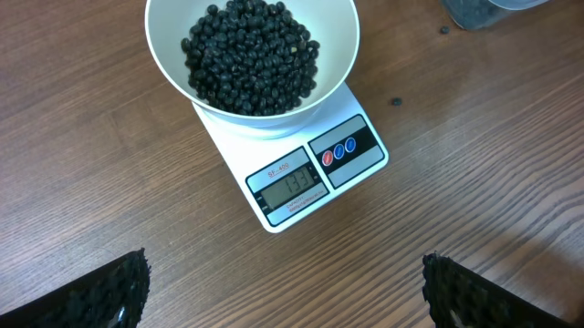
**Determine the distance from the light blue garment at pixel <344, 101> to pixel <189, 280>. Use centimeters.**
Not in view.

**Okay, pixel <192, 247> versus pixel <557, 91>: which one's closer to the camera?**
Pixel <192, 247>.

